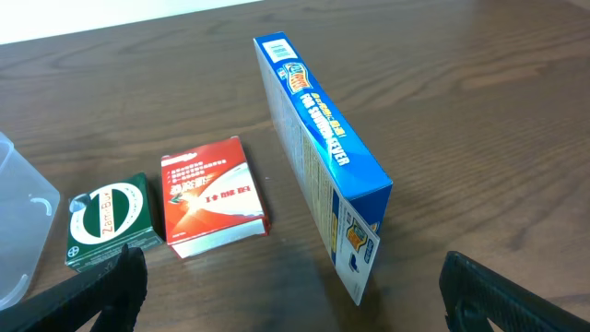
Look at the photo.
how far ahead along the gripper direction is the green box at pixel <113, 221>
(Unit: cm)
12 cm more.
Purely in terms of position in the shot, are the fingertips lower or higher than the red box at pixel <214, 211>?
The fingertips are lower in the shot.
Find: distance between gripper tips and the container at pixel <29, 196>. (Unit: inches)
The container at pixel <29, 196> is 10 in away.
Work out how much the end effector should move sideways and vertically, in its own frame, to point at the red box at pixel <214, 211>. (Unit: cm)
Move 6 cm left and 5 cm down.
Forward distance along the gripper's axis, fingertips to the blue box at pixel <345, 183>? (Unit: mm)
55 mm more.
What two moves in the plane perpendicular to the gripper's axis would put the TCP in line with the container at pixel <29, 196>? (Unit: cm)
Shift 21 cm left and 5 cm down.
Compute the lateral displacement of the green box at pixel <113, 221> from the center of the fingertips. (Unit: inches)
Just about 5 in left.
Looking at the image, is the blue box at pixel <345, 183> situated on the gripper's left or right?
Should be right.
